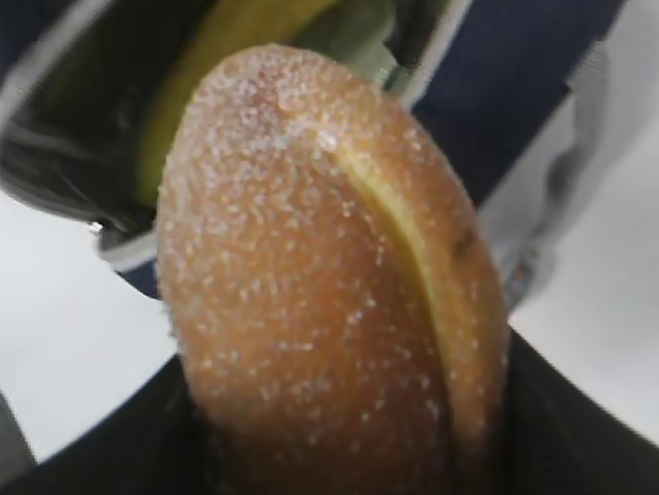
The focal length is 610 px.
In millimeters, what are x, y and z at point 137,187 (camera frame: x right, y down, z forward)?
(-93, -29, 304)

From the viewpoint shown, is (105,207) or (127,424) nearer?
(127,424)

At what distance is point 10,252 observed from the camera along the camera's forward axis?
18.50 inches

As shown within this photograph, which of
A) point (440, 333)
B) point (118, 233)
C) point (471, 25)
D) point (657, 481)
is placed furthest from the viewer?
point (118, 233)

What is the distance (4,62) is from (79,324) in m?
0.267

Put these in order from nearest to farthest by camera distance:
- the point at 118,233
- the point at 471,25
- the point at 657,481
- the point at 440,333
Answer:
the point at 657,481 → the point at 440,333 → the point at 471,25 → the point at 118,233

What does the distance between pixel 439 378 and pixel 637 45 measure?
0.333 meters

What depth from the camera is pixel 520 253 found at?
328 millimetres

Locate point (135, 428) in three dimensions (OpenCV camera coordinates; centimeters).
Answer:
(-2.6, 2.4, 8.3)

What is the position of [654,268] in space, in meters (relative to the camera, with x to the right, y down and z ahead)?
(0.171, 0.011, 0.316)

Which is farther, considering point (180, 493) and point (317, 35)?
point (317, 35)

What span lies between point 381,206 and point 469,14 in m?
0.159

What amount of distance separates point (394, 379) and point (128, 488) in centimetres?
3.5

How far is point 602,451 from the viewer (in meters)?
0.074

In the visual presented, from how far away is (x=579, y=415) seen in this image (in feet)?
0.273

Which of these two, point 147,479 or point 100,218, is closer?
point 147,479

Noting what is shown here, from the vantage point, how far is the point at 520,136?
0.771 feet

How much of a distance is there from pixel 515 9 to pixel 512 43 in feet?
0.038

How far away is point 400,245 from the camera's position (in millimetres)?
87

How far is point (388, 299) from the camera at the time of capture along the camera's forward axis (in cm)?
8.5

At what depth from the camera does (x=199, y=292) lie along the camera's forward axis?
0.090 metres

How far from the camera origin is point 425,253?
0.287 feet
